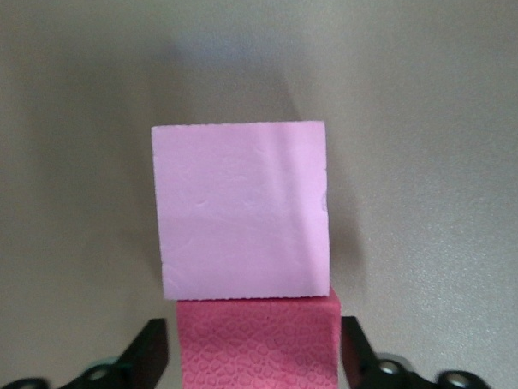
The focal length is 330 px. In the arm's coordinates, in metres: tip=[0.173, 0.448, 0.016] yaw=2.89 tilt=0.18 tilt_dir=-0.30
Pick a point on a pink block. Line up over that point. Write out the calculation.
Pink block: pixel (265, 353)
Going straight down, the gripper lands at: (254, 325)
Gap right in the picture ≈ 0.014 m
Gap up in the picture ≈ 0.009 m, ignoring height (the point only appears below the landing spot because of the viewpoint)
Picture right, in the arm's axes = (cos(yaw), sin(yaw)) = (cos(2.89), sin(2.89)) = (-0.969, 0.249)
Picture up, in the arm's axes = (-sin(yaw), cos(yaw)) = (-0.249, -0.969)
Move = gap right · picture right + gap up · picture up = 0.014 · (-0.969, 0.249) + 0.009 · (-0.249, -0.969) = (-0.016, -0.005) m
Goal = tip + move = (0.173, 0.448) + (-0.016, -0.005) = (0.157, 0.443) m
Distance to move = √((-0.016)² + (-0.005)²) = 0.017 m
Lined up before moving (within 0.02 m)? 0.017 < 0.02, so yes
